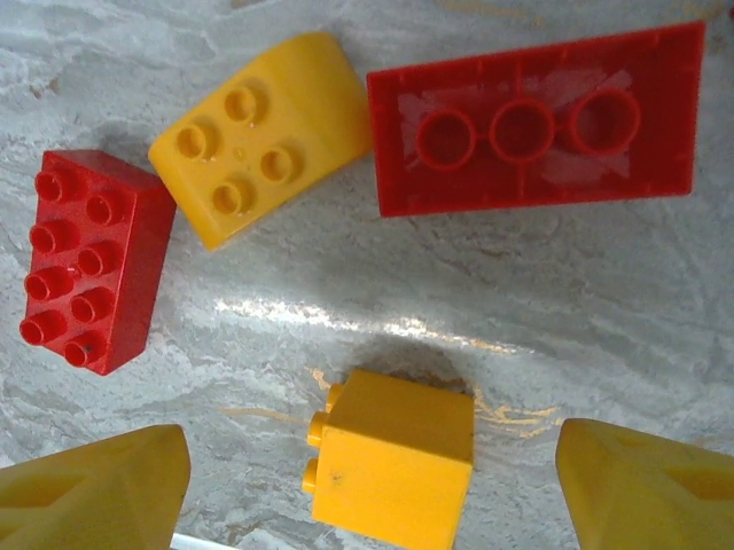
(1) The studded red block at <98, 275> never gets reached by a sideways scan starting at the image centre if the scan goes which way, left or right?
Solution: right
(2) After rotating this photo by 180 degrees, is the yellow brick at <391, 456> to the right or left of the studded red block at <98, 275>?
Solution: left
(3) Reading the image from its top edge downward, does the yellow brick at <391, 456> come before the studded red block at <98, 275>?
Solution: no
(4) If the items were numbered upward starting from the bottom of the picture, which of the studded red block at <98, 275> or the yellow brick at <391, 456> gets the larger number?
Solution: the studded red block
